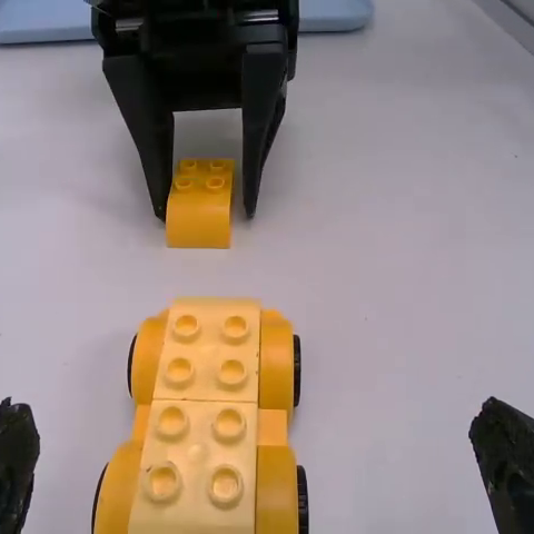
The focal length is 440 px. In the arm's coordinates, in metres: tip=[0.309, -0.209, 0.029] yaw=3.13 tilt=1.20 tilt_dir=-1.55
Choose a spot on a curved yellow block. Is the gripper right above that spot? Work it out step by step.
Curved yellow block: pixel (119, 481)
Going straight down, the gripper lands at: (255, 472)
Offset right in the picture: about -0.039 m
Offset up in the picture: about 0.000 m
Picture right, in the arm's axes = (cos(yaw), sin(yaw)) = (cos(3.13), sin(3.13)) = (-1.000, 0.012)
Picture up, in the arm's axes = (-sin(yaw), cos(yaw)) = (-0.012, -1.000)
Move = offset right * picture right + offset up * picture up = -0.039 * (-1.000, 0.012) + 0.000 * (-0.012, -1.000) = (0.039, 0.000) m
New position = tip + move = (0.309, -0.209) + (0.039, 0.000) = (0.348, -0.209) m
Length of the move = sqrt(0.039^2 + 0.000^2) = 0.039 m
Lined up (within 0.02 m)? 0.039 >= 0.02, so no
